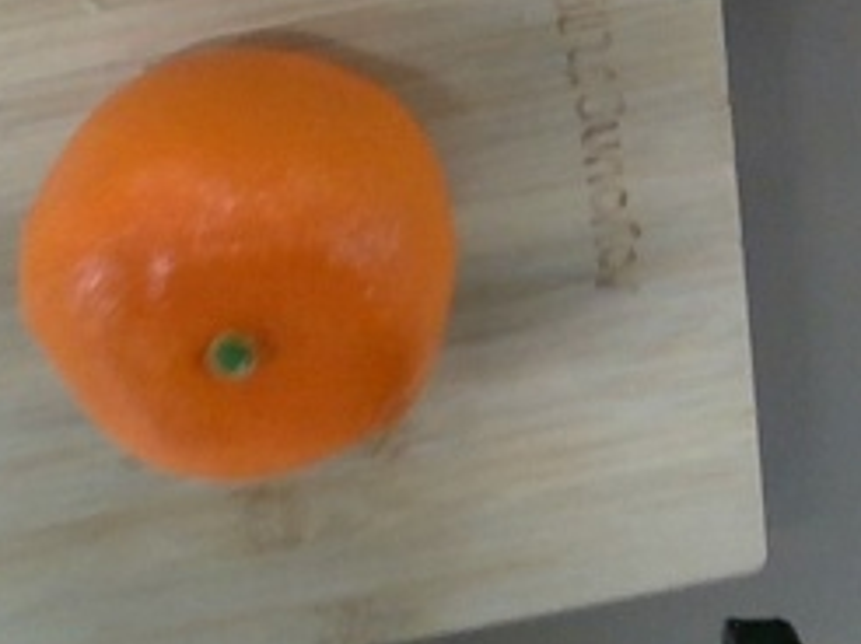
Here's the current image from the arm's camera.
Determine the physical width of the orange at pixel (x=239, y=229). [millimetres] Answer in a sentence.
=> To fit around the orange at pixel (x=239, y=229), the fingers should spread 71 mm.
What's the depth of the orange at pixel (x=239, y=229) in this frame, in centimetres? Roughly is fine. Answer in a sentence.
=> The orange at pixel (x=239, y=229) is at a depth of 21 cm.
